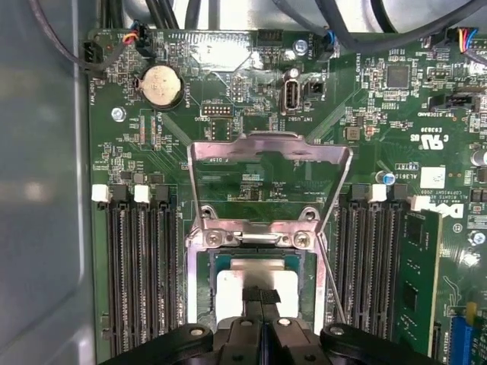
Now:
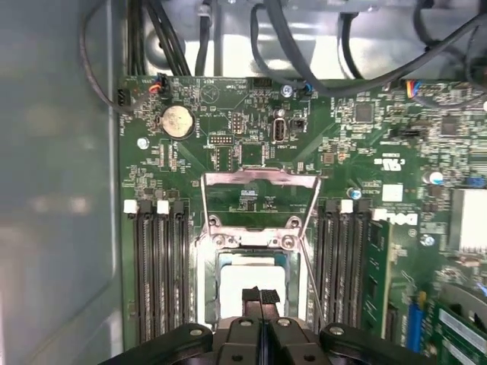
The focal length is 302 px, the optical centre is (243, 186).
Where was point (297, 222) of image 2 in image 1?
[312, 214]
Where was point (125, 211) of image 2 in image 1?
[94, 198]
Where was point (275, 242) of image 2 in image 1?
[285, 239]
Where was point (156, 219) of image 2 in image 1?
[134, 210]
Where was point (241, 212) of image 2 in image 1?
[243, 202]
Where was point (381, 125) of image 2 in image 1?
[419, 91]
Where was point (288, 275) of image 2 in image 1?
[302, 281]
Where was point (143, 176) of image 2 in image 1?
[119, 157]
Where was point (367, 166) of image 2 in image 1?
[402, 144]
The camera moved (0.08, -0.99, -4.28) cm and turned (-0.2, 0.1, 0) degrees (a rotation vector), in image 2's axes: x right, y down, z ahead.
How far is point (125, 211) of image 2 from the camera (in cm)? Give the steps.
Match in image 1: (94, 198)
Lens distortion: small
Without the rotation = (94, 198) rotated by (0.2, -0.1, 0) degrees = (93, 197)
Parallax in x = 93 - 125 = -32 px
Pixels from centre = 93 - 243 = -150 px
Depth = (focal length * move right - pixels from centre * move ahead) / parallax = (302 * 0.08 - (-150) * (-4.28)) / (-32) = (24.16 - 642) / (-32) = -617.84 / (-32) = 19.3 cm
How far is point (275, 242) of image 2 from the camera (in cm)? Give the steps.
Match in image 1: (285, 239)
Lens distortion: small
Without the rotation = (285, 239) rotated by (0.2, -0.1, 0) degrees = (284, 238)
Parallax in x = 284 - 275 = 9 px, too small to triangulate
Estimated depth: about 20.5 cm
